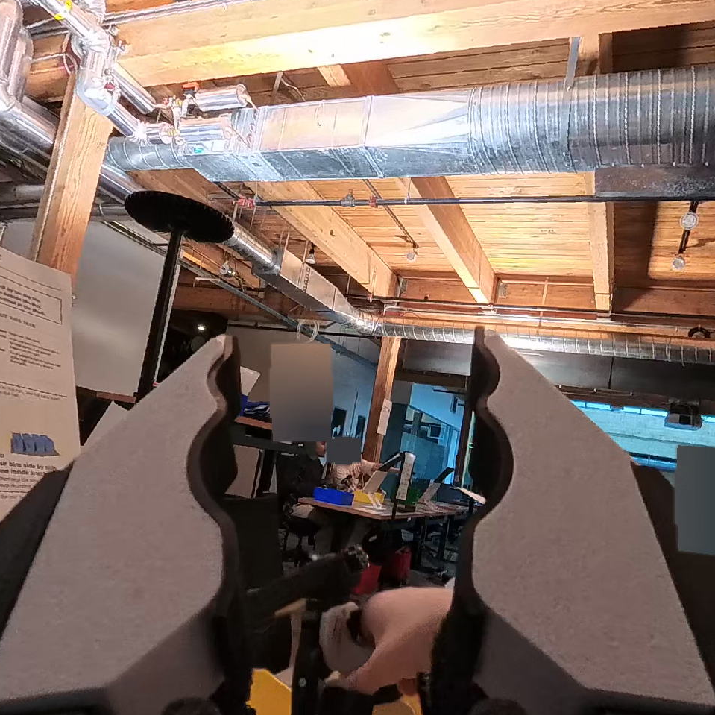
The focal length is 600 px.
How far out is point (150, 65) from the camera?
10.250 feet

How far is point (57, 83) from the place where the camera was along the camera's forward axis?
3423 mm

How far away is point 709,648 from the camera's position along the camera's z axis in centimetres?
6.4

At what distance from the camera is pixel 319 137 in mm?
3097

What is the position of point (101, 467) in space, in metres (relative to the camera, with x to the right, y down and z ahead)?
(-0.039, 0.017, 0.091)

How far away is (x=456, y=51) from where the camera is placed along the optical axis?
3.462 metres

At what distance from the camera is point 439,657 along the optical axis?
400 mm

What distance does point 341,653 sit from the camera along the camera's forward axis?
1.501 feet

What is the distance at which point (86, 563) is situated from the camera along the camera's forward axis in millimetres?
75

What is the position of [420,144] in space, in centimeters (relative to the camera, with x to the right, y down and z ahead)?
(29.0, -99.0, 287.6)

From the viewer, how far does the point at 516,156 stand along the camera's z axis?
277.6 centimetres
